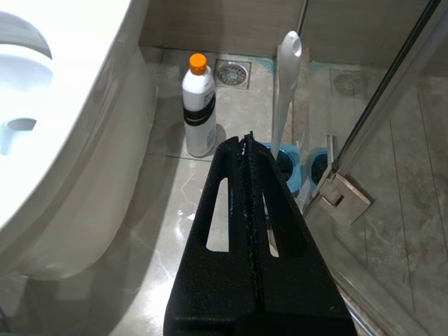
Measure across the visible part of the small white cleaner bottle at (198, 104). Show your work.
Actual span ≈ 6.7 cm
Edges: (183, 105), (215, 104)
Apparent span = √((215 - 183)² + (105 - 104)²) = 32 px
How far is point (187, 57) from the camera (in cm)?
99.1
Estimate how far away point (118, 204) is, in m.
0.751
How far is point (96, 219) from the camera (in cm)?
63.9
